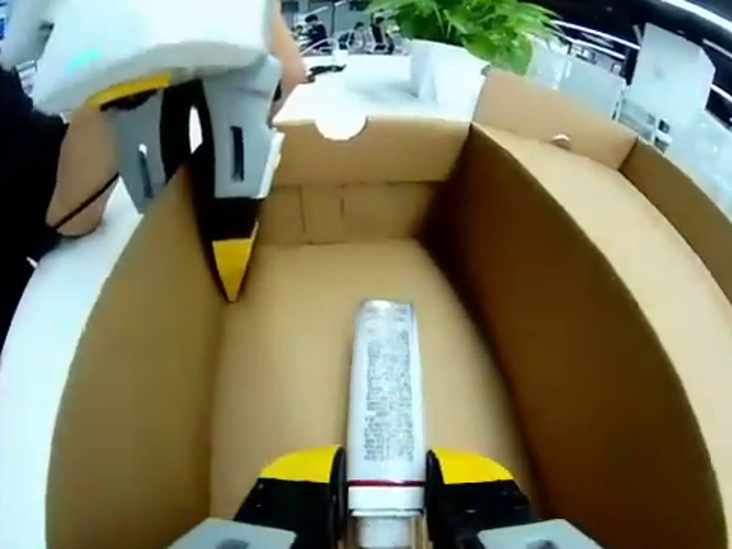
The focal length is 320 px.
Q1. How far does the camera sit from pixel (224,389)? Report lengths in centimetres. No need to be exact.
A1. 14

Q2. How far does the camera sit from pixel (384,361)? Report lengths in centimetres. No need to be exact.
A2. 12

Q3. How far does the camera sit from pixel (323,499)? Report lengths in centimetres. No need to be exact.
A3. 7

